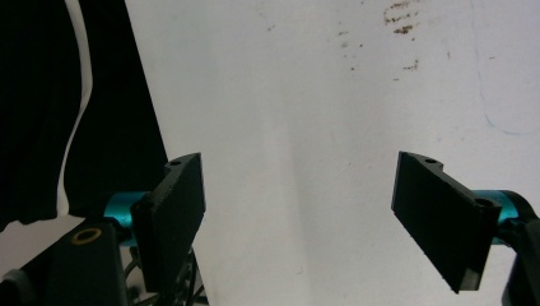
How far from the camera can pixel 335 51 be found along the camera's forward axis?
250mm

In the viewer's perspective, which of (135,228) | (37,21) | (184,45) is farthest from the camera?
(37,21)

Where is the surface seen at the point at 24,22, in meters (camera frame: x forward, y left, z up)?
(0.282, 0.250, 0.133)

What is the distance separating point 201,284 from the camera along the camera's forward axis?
0.945 feet

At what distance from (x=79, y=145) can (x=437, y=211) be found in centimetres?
39.1

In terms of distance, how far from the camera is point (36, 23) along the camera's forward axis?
29.1 cm

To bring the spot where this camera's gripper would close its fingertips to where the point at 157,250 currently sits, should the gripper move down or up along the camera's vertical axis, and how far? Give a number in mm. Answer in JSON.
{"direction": "down", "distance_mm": 18}

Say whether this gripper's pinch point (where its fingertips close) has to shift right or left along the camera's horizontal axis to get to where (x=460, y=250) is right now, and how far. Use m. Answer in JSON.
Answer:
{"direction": "right", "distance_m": 0.042}

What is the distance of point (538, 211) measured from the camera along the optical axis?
0.268 metres

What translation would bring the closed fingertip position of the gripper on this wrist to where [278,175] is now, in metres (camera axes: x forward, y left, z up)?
(0.154, 0.001, -0.015)

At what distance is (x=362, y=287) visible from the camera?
281 millimetres

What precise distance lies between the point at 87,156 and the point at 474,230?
0.396 m

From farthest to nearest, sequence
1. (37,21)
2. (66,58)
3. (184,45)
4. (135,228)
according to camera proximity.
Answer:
(66,58) → (37,21) → (184,45) → (135,228)

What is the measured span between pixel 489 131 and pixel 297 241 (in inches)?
8.26

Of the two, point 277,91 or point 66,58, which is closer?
point 277,91

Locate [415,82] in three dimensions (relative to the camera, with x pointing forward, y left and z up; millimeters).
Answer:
(253, -134, 64)

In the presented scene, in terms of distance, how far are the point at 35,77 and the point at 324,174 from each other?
315mm

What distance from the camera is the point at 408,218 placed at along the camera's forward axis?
0.326 ft

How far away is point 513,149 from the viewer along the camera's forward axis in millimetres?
260

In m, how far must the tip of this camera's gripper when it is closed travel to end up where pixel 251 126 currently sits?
0.154

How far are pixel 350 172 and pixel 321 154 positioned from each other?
3.3cm

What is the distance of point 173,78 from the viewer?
256 mm

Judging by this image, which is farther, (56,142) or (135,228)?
(56,142)

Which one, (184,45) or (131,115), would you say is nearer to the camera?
(184,45)

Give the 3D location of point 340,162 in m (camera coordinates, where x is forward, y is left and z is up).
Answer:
(0.264, -0.068, -0.010)

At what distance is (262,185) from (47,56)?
10.76 inches

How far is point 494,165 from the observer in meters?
0.262
